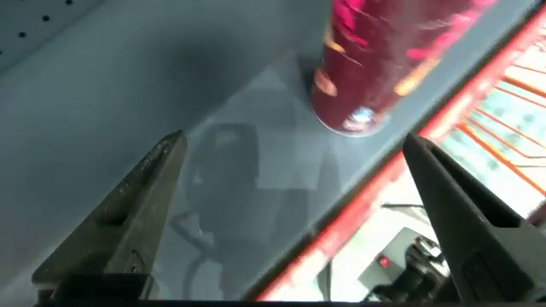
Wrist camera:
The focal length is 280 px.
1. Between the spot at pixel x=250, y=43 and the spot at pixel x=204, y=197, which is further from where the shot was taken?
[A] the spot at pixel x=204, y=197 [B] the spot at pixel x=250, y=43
[B]
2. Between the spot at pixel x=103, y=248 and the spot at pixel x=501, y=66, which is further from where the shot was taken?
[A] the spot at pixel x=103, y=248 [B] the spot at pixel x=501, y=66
[B]
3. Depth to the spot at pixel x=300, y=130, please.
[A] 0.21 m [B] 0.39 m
[A]
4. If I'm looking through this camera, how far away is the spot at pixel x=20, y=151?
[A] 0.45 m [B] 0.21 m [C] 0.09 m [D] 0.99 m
[B]
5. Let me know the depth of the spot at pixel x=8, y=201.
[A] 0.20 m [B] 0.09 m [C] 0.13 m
[A]
